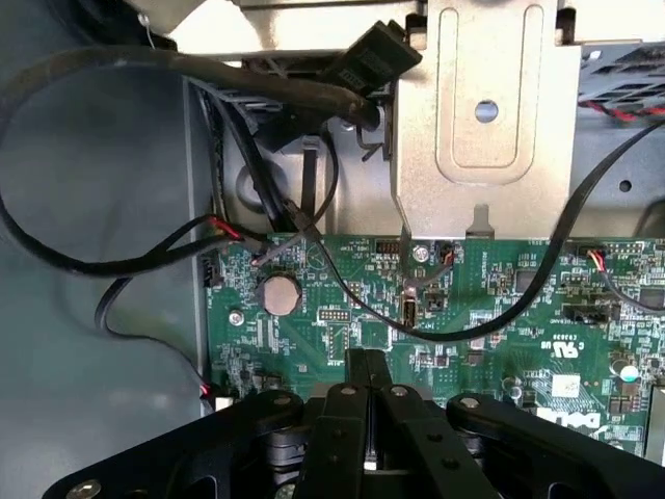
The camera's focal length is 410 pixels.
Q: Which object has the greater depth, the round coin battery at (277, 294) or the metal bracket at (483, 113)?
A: The round coin battery
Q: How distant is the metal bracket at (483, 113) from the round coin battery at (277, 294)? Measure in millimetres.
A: Around 131mm
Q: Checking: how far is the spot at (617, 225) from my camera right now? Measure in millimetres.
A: Around 204mm
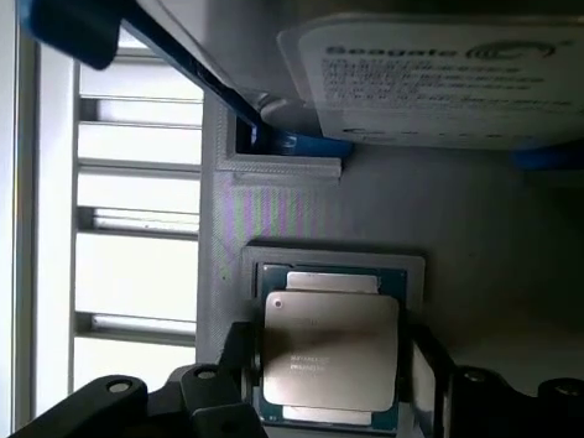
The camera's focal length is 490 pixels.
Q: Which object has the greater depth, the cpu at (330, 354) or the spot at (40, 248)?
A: The spot at (40, 248)
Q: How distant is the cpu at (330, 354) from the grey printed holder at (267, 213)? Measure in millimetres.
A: Around 50mm
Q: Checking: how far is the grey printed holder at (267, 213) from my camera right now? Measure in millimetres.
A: Around 164mm
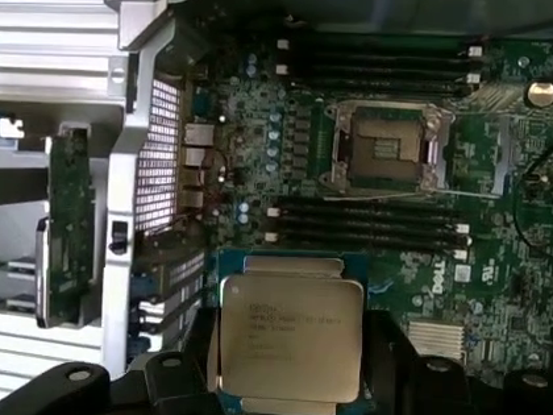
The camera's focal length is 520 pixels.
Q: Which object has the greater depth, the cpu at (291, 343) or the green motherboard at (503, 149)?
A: The green motherboard
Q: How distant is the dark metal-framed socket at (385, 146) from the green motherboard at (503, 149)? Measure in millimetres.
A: Around 91mm
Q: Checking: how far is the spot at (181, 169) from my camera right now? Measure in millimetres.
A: Around 417mm
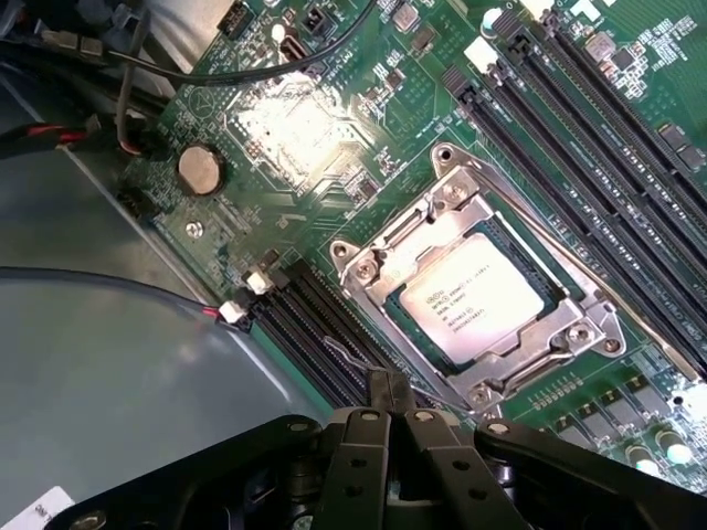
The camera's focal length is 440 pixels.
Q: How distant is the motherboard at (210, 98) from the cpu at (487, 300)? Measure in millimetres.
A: Around 138mm
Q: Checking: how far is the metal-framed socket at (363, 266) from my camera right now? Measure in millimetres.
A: Around 176mm
